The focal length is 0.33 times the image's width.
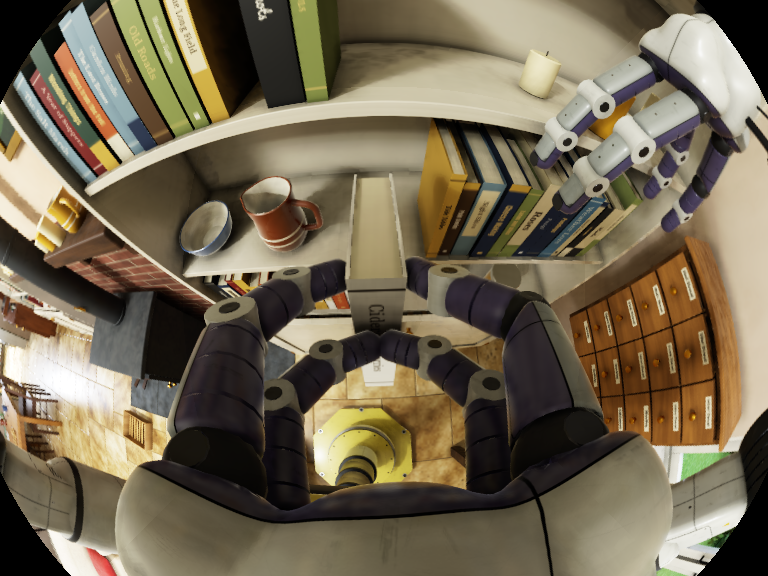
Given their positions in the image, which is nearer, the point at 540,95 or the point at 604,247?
the point at 540,95

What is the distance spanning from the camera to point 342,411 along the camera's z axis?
4.381ft

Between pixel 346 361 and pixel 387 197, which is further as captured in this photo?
pixel 387 197

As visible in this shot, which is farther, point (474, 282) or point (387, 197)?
point (387, 197)

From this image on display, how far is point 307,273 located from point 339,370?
74 millimetres

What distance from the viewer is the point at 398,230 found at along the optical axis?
0.19 metres

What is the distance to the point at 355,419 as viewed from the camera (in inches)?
51.95

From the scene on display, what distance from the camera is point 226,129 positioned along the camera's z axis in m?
0.19

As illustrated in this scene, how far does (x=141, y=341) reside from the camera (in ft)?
2.47

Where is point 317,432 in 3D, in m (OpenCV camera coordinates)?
(-0.382, 0.831, 1.281)

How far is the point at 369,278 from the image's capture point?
16.4cm

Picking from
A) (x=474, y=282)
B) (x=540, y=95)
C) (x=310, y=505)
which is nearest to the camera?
(x=310, y=505)

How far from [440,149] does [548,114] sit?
0.16 m

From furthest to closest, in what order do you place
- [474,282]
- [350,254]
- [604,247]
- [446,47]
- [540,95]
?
1. [604,247]
2. [446,47]
3. [540,95]
4. [350,254]
5. [474,282]

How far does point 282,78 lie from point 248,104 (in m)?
0.07

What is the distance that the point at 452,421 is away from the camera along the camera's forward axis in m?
1.36

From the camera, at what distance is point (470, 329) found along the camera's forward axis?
101.2 centimetres

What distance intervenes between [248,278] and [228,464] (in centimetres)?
63.5

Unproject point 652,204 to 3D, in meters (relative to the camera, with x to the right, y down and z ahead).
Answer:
(0.589, -0.183, 0.317)

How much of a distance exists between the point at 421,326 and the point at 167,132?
0.87 metres

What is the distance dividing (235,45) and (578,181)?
0.36 meters

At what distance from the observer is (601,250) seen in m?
0.51

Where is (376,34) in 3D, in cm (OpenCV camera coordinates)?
(-1.2, -41.3, 27.2)
